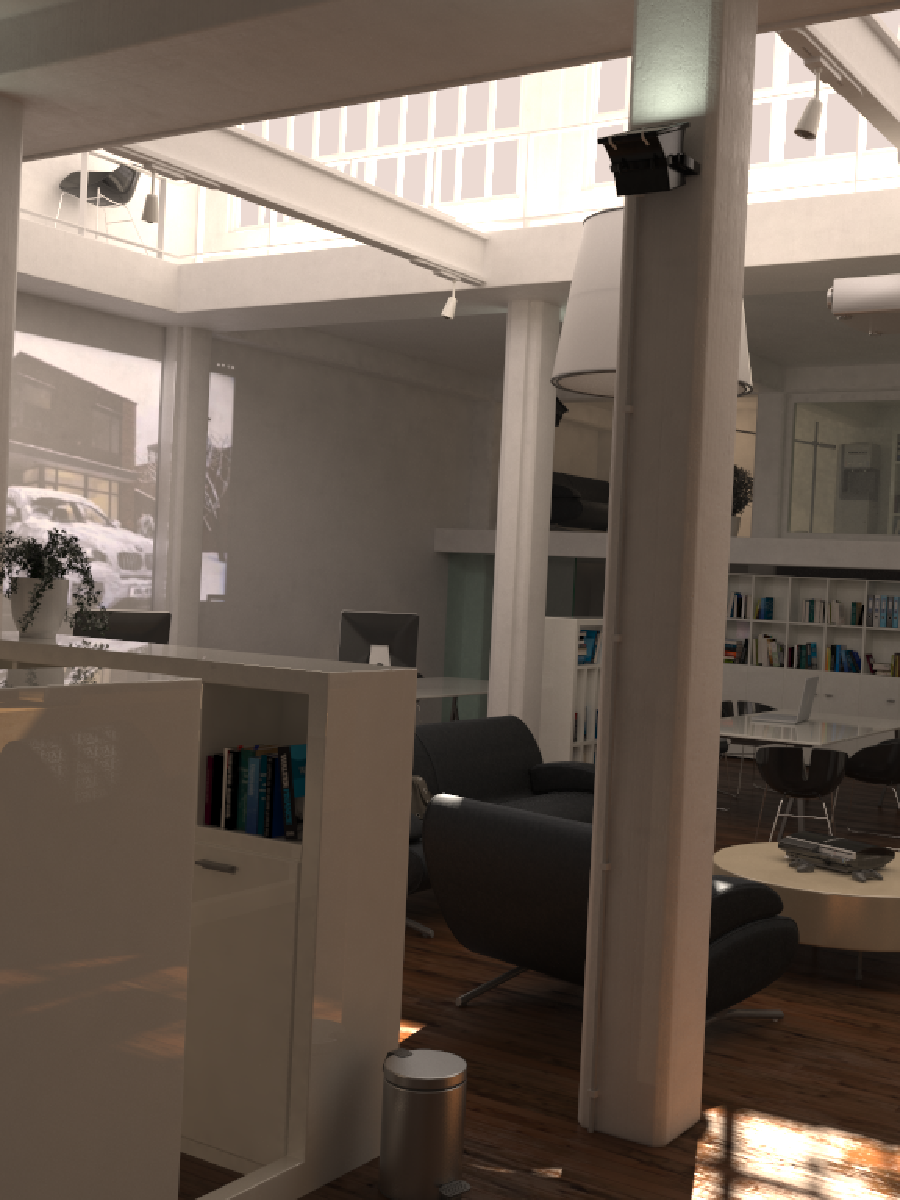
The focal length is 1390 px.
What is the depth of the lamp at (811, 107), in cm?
706.3
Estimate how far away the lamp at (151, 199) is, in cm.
955.7
